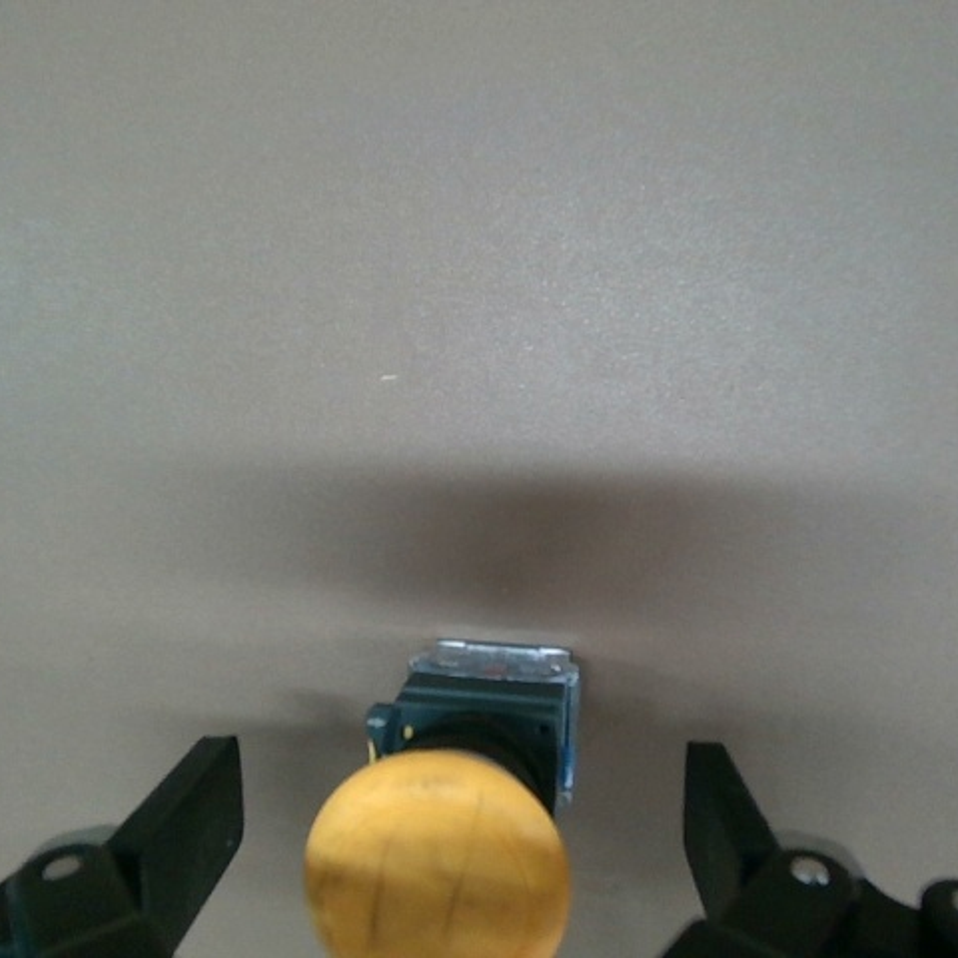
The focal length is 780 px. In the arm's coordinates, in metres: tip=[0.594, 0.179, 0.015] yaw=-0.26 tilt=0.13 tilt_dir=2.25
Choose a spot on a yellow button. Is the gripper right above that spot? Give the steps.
Yellow button: at (448, 849)
Spot straight below the gripper: (471, 763)
Gap right in the picture ≈ 0.006 m, after correcting for the viewing angle (in raw pixels, the point is left of the landing spot)
Gap up in the picture ≈ 0.012 m, after correcting for the viewing angle (in raw pixels, the point is below the landing spot)
Picture right, in the arm's axes = (cos(yaw), sin(yaw)) = (cos(-0.26), sin(-0.26)) = (0.966, -0.257)
Picture up, in the arm's axes = (-sin(yaw), cos(yaw)) = (0.257, 0.966)
Move = gap right · picture right + gap up · picture up = 0.006 · (0.966, -0.257) + 0.012 · (0.257, 0.966) = (0.009, 0.010) m
Goal = tip + move = (0.594, 0.179) + (0.009, 0.010) = (0.603, 0.189) m
Length of the move = √(0.009² + 0.010²) = 0.013 m
Lined up (within 0.02 m)? 0.013 < 0.02, so yes
